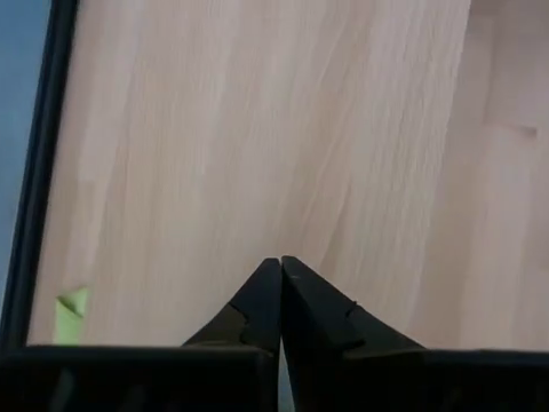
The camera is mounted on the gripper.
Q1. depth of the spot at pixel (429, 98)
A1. 22.3 cm

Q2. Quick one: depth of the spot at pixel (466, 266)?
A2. 36.2 cm

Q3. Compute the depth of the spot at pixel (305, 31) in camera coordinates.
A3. 22.8 cm

